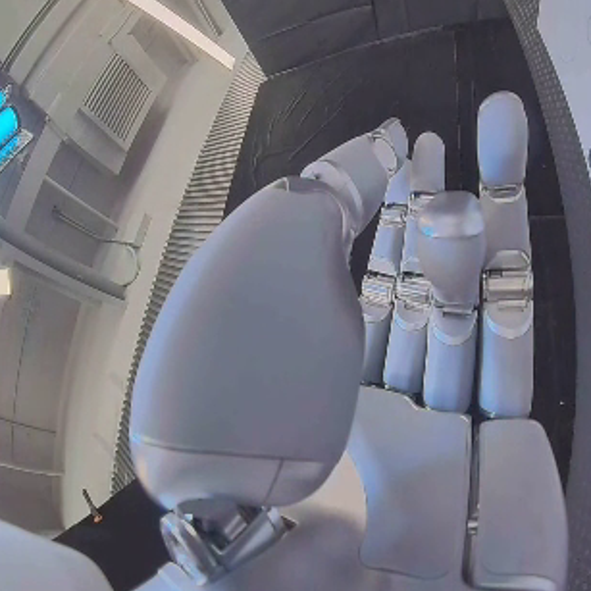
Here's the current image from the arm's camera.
In this image, the depth of the point at (374, 8) is roughly 0.82 m.
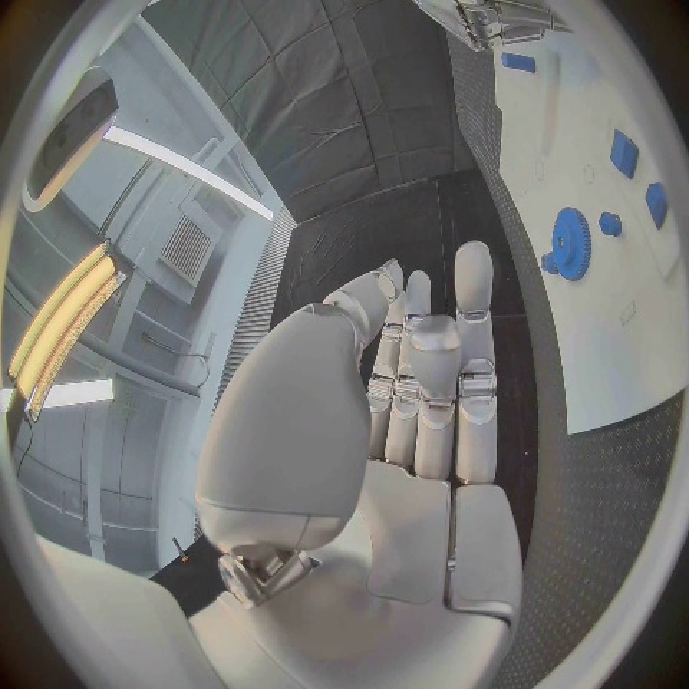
In this image, the depth of the point at (213, 226) is roughly 1.67 m.
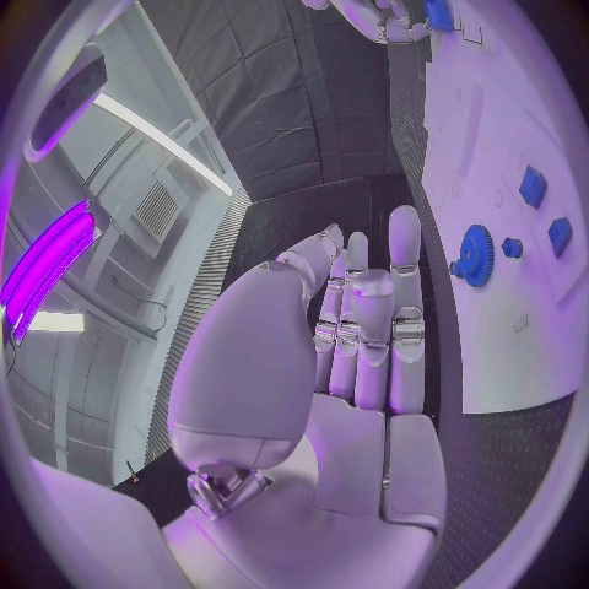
In this image, the depth of the point at (205, 244) is roughly 1.56 m.
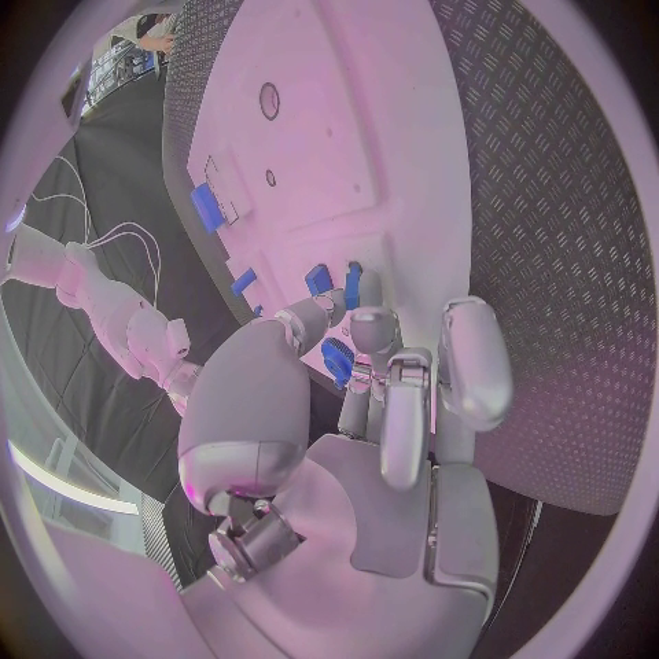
In this image, the depth of the point at (267, 279) is roughly 0.25 m.
